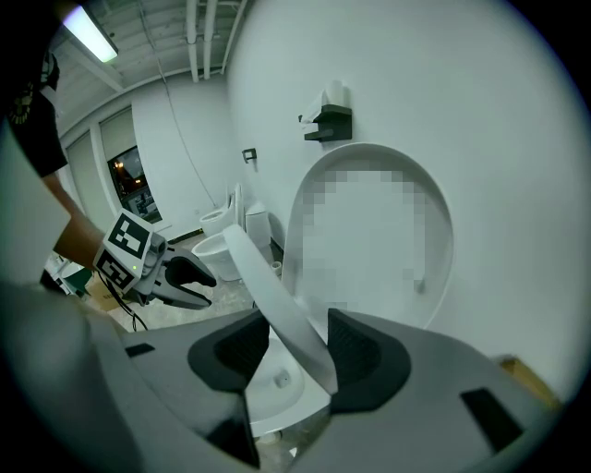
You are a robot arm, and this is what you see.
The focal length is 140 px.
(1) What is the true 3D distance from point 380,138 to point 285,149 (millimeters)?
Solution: About 598 millimeters apart.
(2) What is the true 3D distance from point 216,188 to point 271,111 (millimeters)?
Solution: About 1880 millimeters apart.
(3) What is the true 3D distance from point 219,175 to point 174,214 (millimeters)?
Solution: About 1047 millimeters apart.
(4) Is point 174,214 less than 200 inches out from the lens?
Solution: Yes.
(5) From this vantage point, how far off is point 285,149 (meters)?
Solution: Maybe 0.742 meters.
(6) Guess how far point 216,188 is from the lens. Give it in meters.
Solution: About 2.127 meters from the camera.
